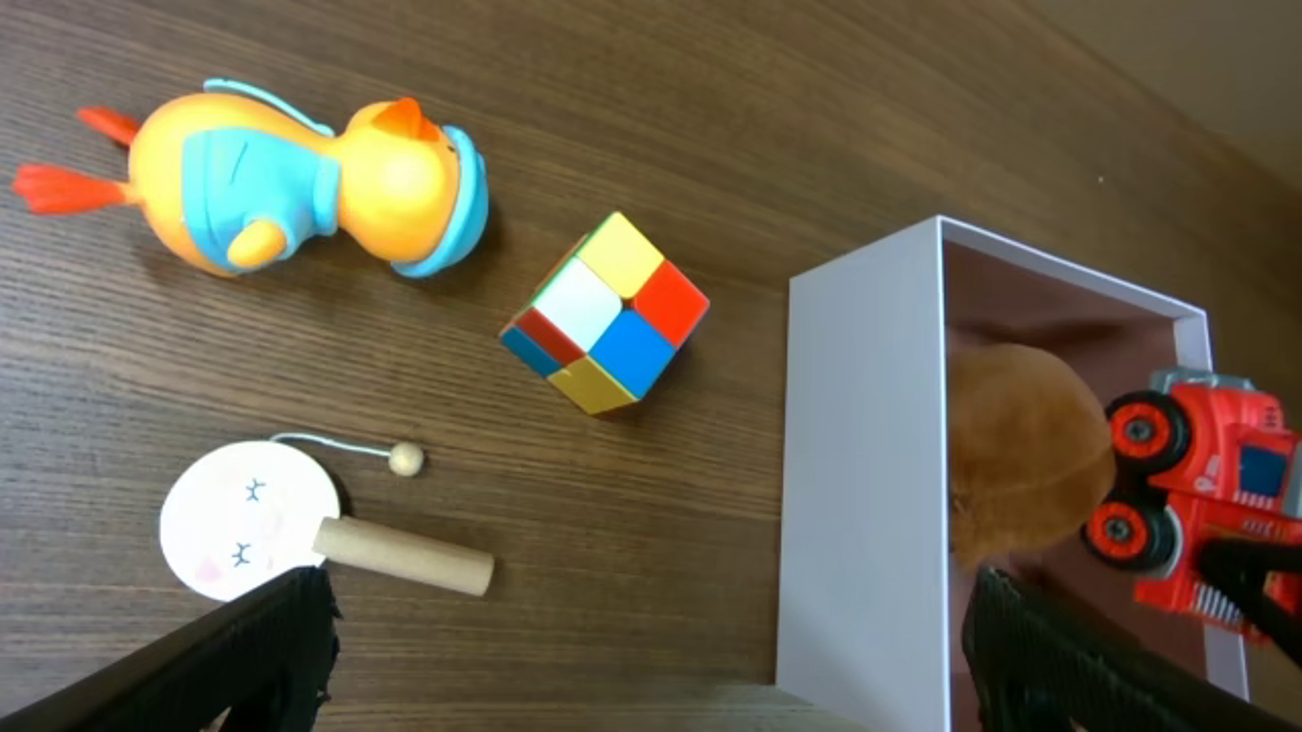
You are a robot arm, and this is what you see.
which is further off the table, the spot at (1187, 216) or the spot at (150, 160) the spot at (150, 160)
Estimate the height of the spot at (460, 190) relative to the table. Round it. ~5 centimetres
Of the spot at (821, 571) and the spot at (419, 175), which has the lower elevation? the spot at (821, 571)
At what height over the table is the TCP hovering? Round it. ~17 centimetres
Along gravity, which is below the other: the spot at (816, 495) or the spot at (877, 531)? the spot at (816, 495)
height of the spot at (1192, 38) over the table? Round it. ~4 centimetres
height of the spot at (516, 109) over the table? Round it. ~0 centimetres
